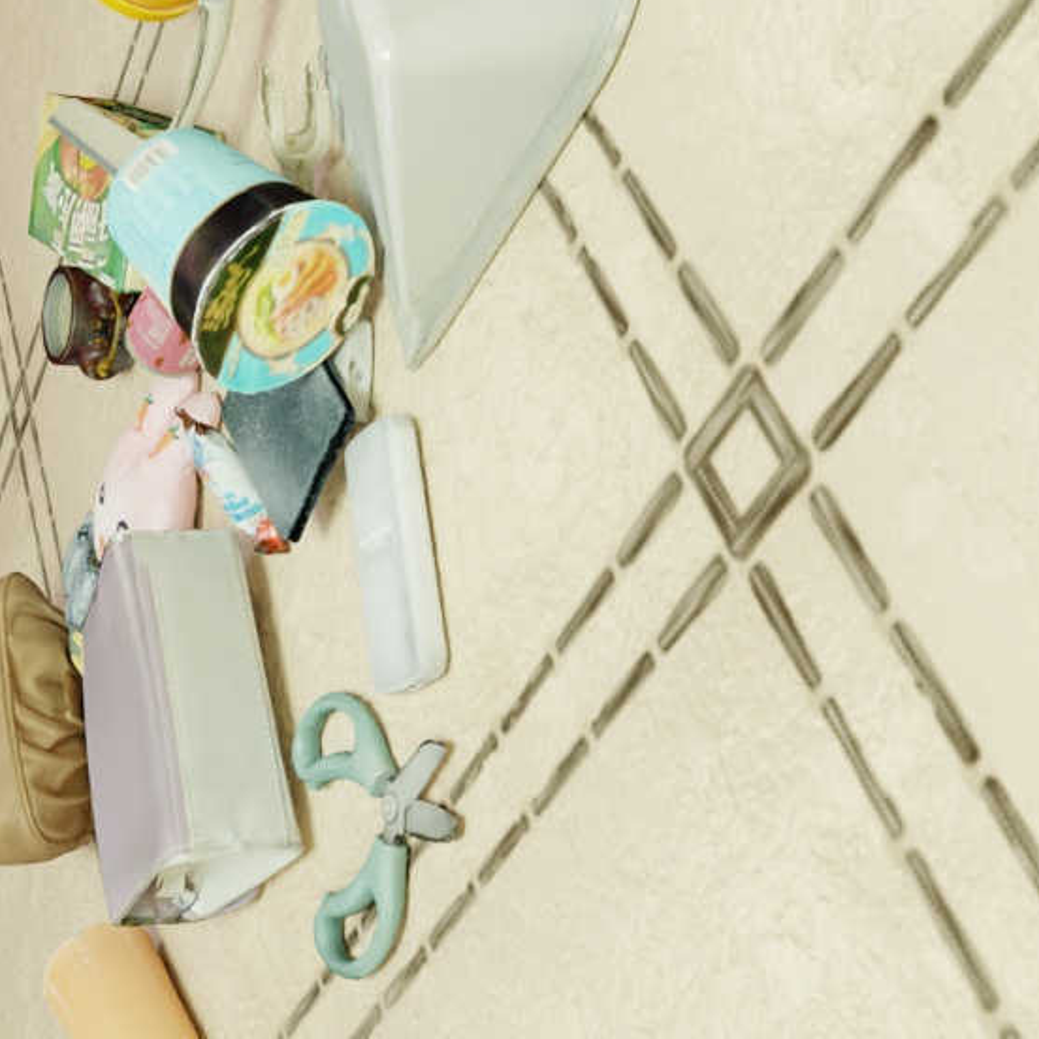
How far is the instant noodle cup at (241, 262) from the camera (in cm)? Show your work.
Opposite edges: (165, 129), (328, 357)
Physical size ≈ 14.7 cm
Size in pixels = √((328 − 165)² + (357 − 129)²) = 280 px
Focal length ≈ 1730 px
Distance from the camera = focal length × physical size ÷ size in pixels = 1730 × 14.7 ÷ 280 = 90.8 cm
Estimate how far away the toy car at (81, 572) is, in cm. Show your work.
Opposite edges: (83, 519), (83, 630)
Physical size ≈ 8.0 cm
Size in pixels = 630 − 519 = 111 px
Distance from the camera = focal length × physical size ÷ size in pixels = 1730 × 8.0 ÷ 111 = 124.7 cm
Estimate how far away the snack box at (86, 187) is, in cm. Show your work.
Opposite edges: (117, 100), (91, 275)
Physical size ≈ 12.6 cm
Size in pixels = √((117 − 91)² + (275 − 100)²) = 177 px
Distance from the camera = focal length × physical size ÷ size in pixels = 1730 × 12.6 ÷ 177 = 123.2 cm
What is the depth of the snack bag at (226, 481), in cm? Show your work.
Opposite edges: (186, 411), (265, 554)
Physical size ≈ 9.5 cm
Size in pixels = √((265 − 186)² + (554 − 411)²) = 163 px
Distance from the camera = focal length × physical size ÷ size in pixels = 1730 × 9.5 ÷ 163 = 100.8 cm
